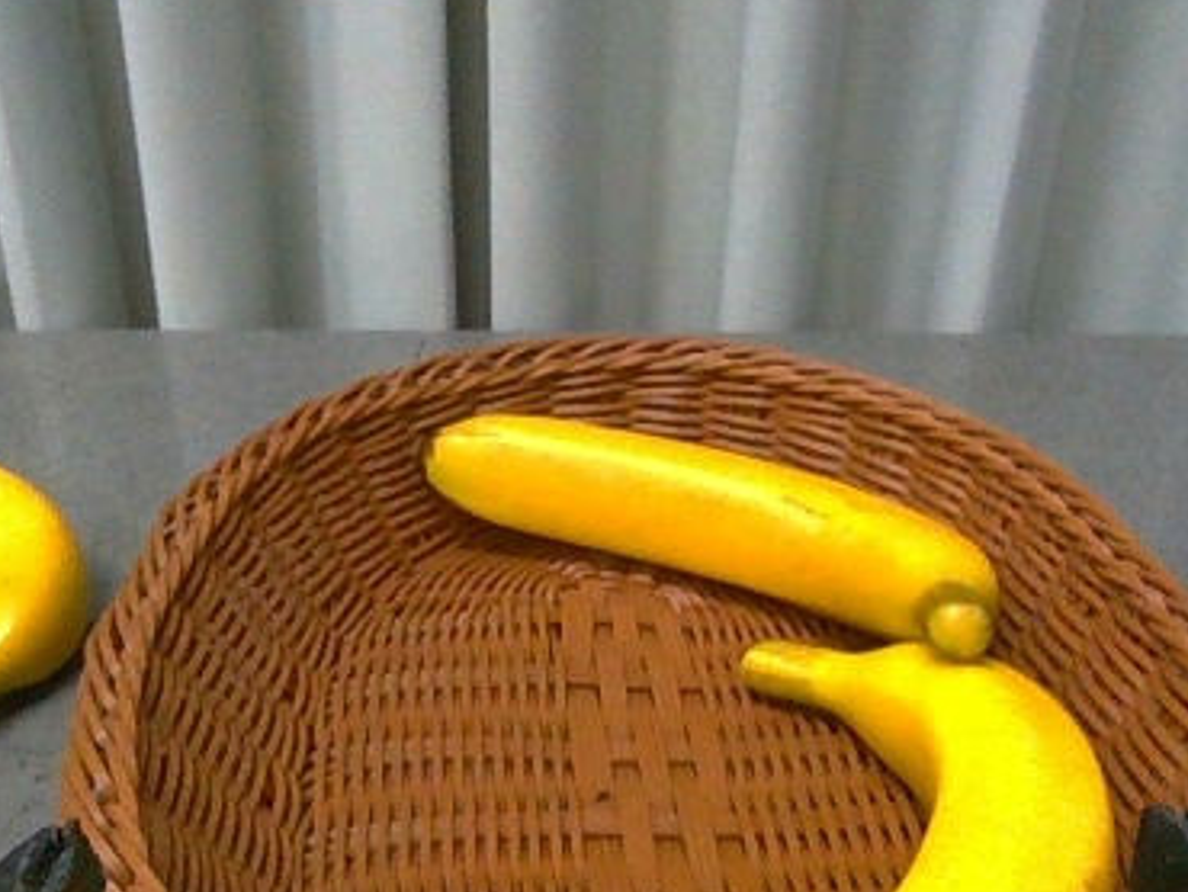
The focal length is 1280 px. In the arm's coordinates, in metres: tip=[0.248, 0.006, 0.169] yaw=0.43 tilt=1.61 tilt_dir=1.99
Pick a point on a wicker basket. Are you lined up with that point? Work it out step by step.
Wicker basket: pixel (483, 890)
Spot straight below the gripper: below the image
Error right in the image ≈ -0.010 m
Error up in the image ≈ 0.149 m
Image right, in the arm's axes = (cos(yaw), sin(yaw)) = (cos(0.43), sin(0.43)) = (0.909, 0.417)
Image up, in the arm's axes = (-sin(yaw), cos(yaw)) = (-0.417, 0.909)
Move = error right · image right + error up · image up = -0.010 · (0.909, 0.417) + 0.149 · (-0.417, 0.909) = (-0.071, 0.131) m
Target = tip + move = (0.248, 0.006) + (-0.071, 0.131) = (0.177, 0.137) m
Distance to move = √((-0.071)² + 0.131²) = 0.149 m
Lined up (within 0.02 m)? 0.149 ≥ 0.02, so no
